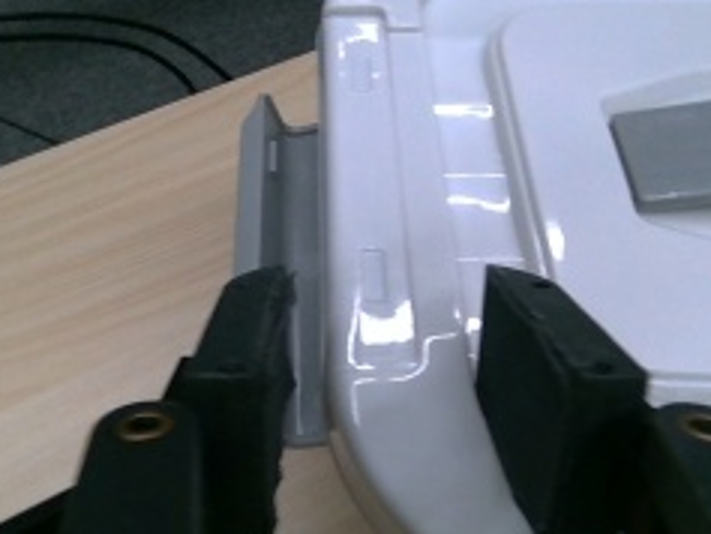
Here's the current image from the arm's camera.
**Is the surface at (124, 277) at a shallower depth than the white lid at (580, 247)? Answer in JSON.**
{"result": false}

